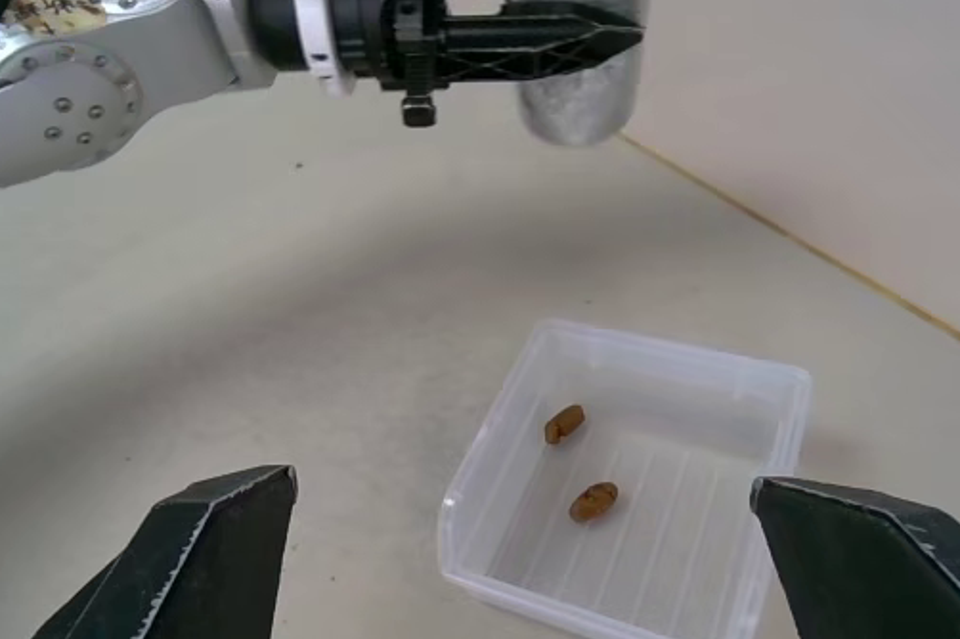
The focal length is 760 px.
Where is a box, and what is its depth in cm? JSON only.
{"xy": [607, 622], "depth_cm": 24.8}
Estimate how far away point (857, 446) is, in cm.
27.4
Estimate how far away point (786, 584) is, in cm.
9.8
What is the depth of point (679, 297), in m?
0.330
